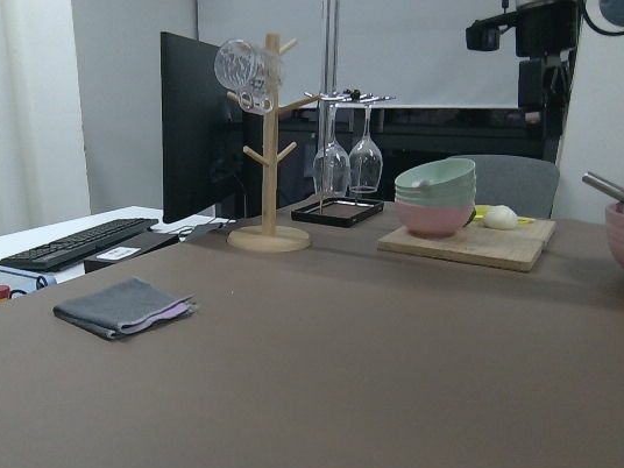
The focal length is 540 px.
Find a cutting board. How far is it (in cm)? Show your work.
Pixel: (515, 249)
Opposite edges: (378, 248), (545, 245)
Size in pixels = sqrt((545 - 378)^2 + (248 - 245)^2) = 167 px
True size ≈ 26.5 cm
Distance from the camera = focal length * true size / size in pixels = 540 * 26.5 / 167 = 85.7 cm
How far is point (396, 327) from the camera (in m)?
0.610
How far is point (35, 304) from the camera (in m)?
0.677
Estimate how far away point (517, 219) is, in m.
0.986
